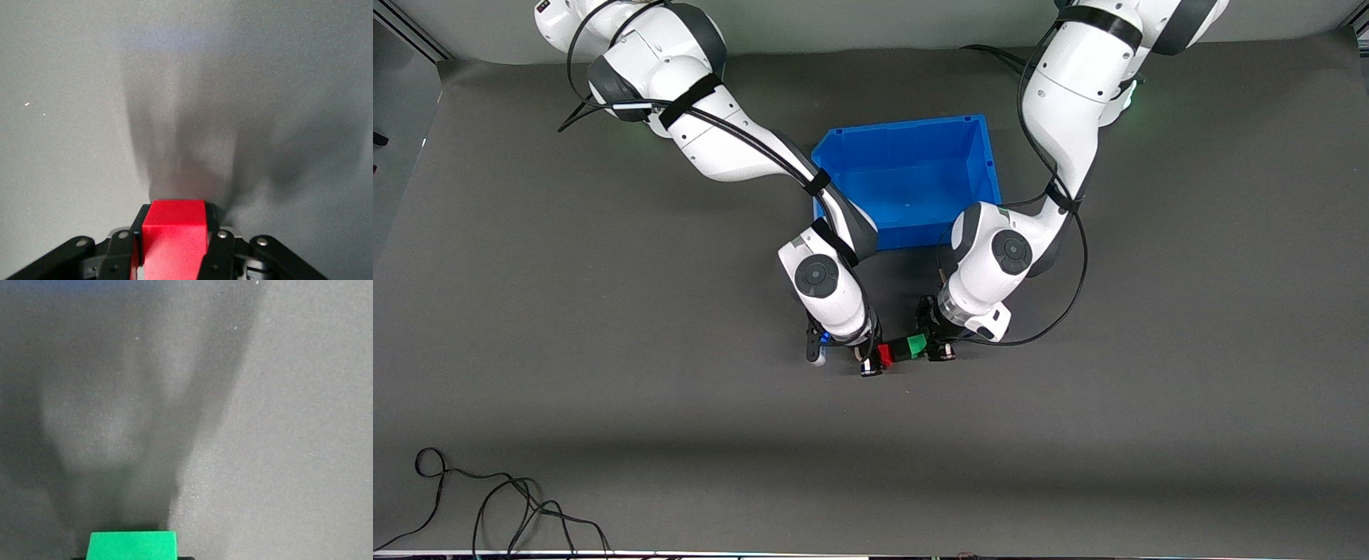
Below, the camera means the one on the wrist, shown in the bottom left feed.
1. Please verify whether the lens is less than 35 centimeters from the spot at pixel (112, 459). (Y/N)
Y.
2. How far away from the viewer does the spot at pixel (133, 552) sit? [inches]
5.9 inches.
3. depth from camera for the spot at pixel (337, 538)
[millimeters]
201 millimeters.
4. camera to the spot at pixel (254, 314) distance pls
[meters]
0.141 meters.
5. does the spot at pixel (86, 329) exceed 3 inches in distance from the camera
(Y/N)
Y.
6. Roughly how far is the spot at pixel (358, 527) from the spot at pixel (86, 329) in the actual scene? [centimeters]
16.2 centimeters.
